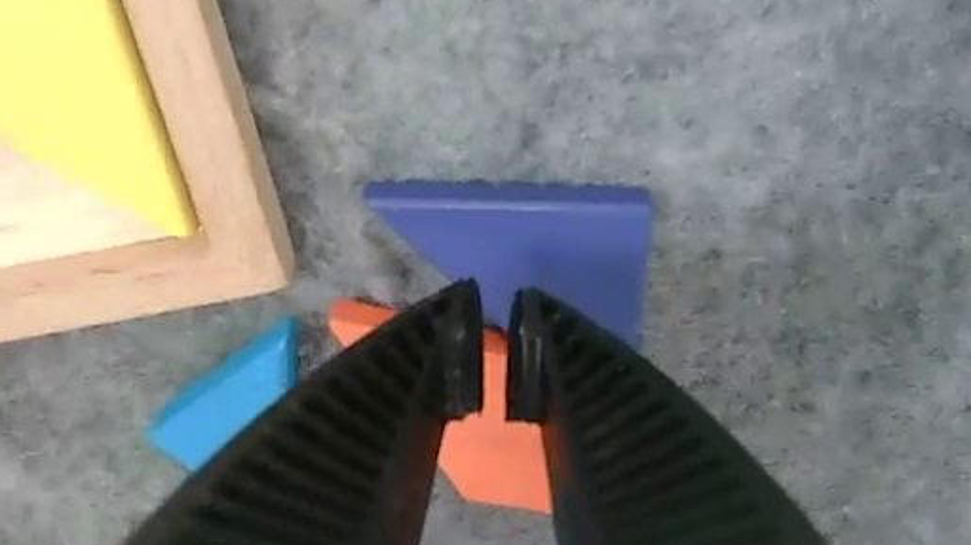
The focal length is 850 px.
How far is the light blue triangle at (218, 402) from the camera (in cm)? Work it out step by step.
Real size ~ 3.3 cm
Edge pixels: (164, 451), (298, 333)
Apparent size = sqrt((298 - 164)**2 + (451 - 333)**2) = 179 px
Depth = focal length * real size / apparent size = 850 * 3.3 / 179 = 15.7 cm
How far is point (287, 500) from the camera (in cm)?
8.6
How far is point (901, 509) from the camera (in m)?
0.19
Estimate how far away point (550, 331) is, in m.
0.12
